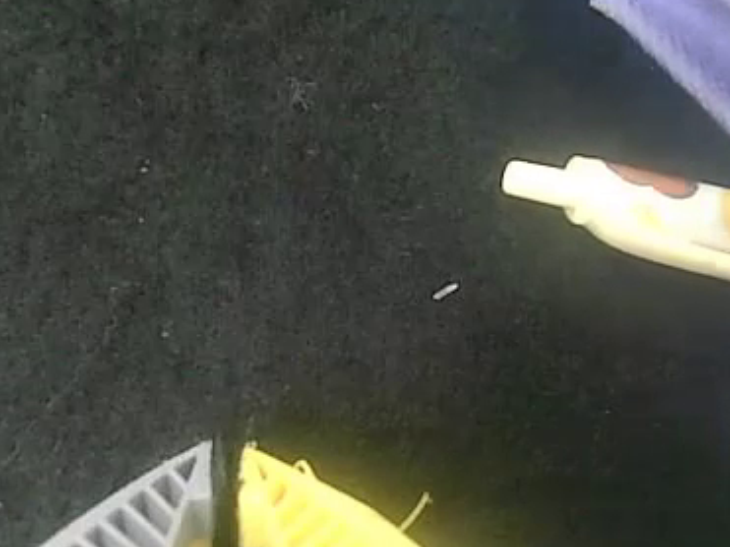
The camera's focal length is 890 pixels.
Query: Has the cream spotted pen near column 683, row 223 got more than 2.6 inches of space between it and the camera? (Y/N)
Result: Y
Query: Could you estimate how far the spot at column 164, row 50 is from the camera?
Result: roughly 6.1 inches
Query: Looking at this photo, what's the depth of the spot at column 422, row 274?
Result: roughly 5.9 inches
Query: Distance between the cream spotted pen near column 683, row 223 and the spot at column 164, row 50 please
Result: roughly 3.6 inches
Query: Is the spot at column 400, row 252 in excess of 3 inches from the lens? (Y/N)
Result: Y
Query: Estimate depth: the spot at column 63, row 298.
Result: roughly 5.7 inches
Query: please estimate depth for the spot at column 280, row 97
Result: roughly 6.1 inches
